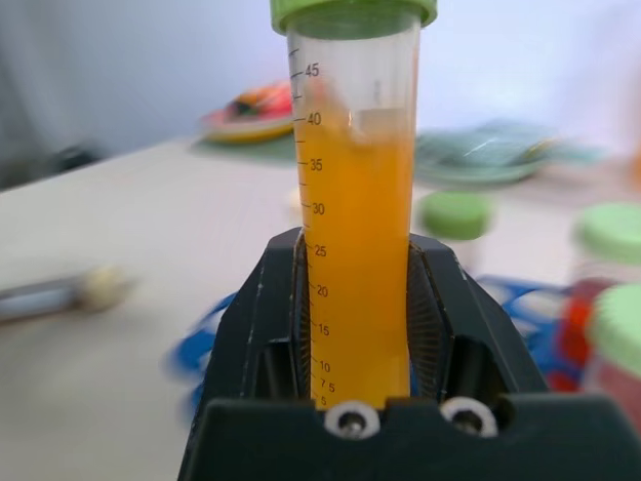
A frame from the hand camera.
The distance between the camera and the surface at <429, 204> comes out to 18.1 cm.
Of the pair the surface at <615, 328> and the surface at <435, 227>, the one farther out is the surface at <435, 227>.
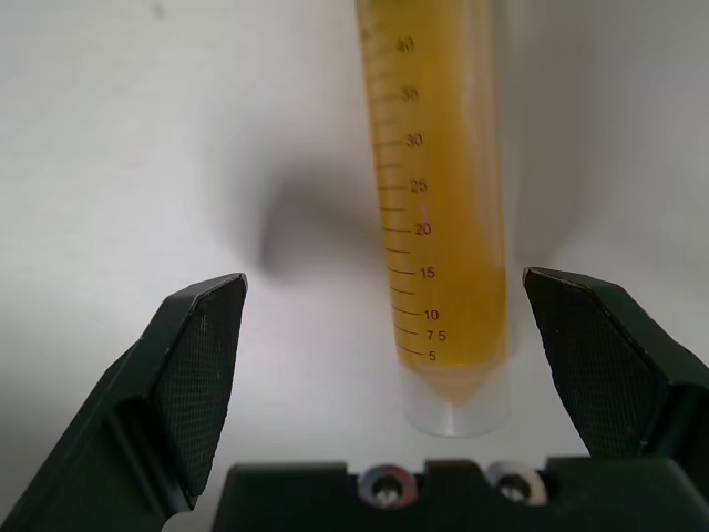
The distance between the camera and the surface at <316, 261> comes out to 12.5 cm.
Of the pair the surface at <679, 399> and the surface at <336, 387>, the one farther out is the surface at <336, 387>.
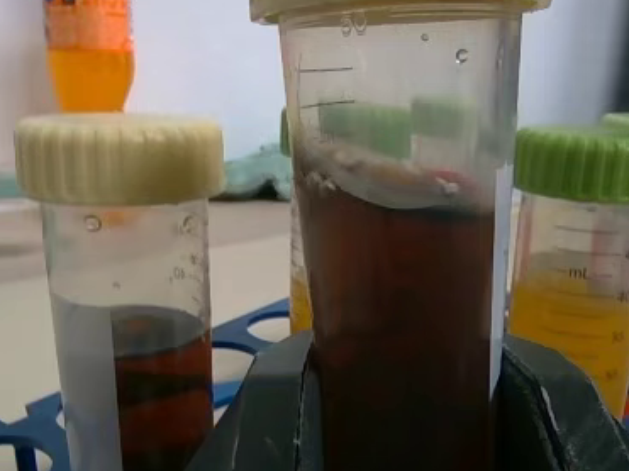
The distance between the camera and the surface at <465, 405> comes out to 7.7 cm.
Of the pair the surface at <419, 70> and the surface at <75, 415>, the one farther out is the surface at <75, 415>.
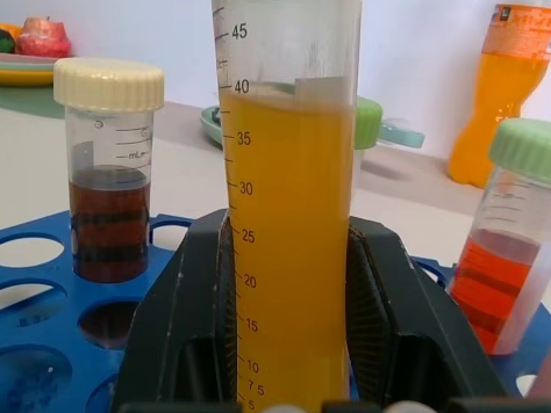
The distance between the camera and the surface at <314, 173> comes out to 8.4 cm.
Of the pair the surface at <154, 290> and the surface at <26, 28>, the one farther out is the surface at <26, 28>.
